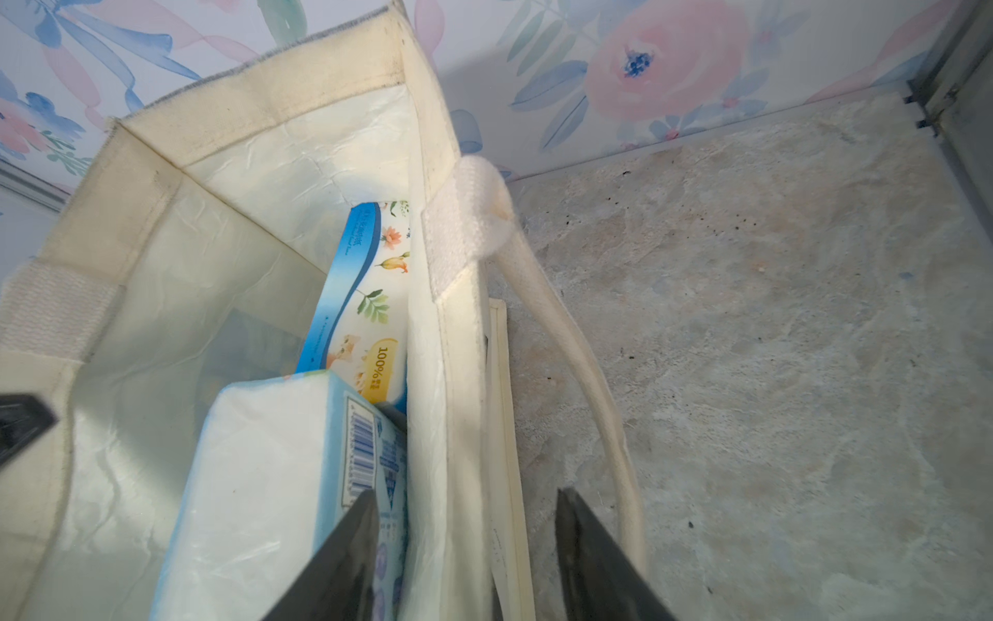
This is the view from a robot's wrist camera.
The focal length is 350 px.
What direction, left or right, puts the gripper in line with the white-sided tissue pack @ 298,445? left
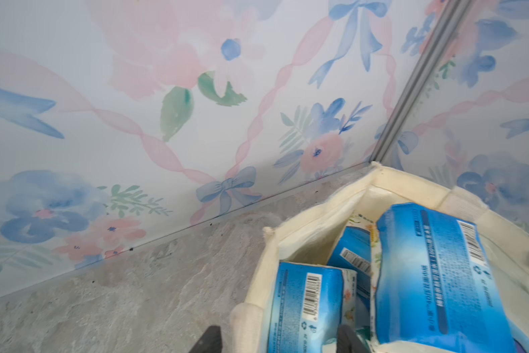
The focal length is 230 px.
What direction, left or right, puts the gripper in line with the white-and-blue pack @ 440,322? right
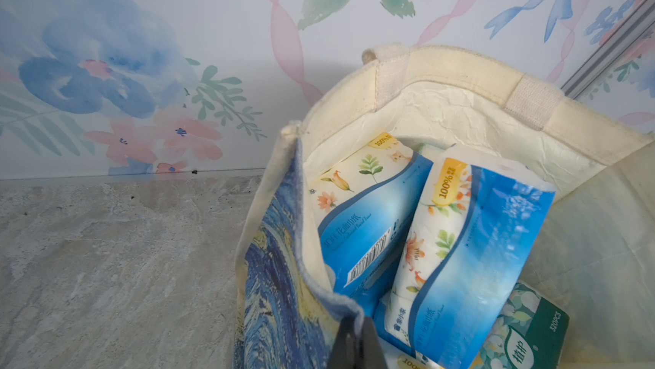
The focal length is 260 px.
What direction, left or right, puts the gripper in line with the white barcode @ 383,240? right
